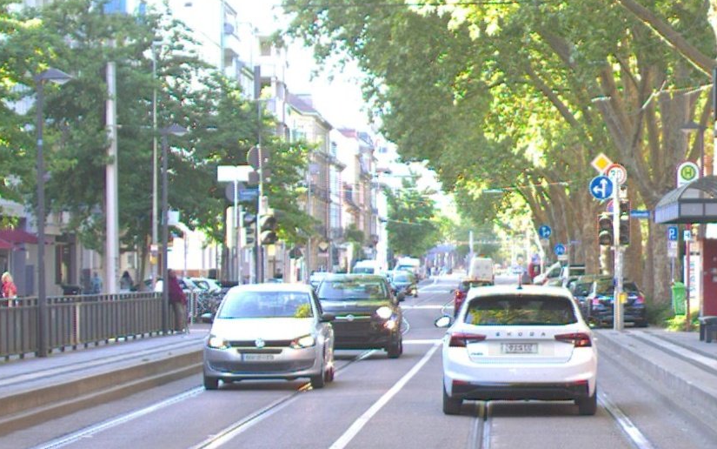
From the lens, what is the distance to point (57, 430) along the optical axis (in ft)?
96.3

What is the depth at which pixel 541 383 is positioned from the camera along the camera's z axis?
31.8m

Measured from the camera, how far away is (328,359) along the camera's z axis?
41.3 meters

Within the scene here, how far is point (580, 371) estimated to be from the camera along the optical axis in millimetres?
31772
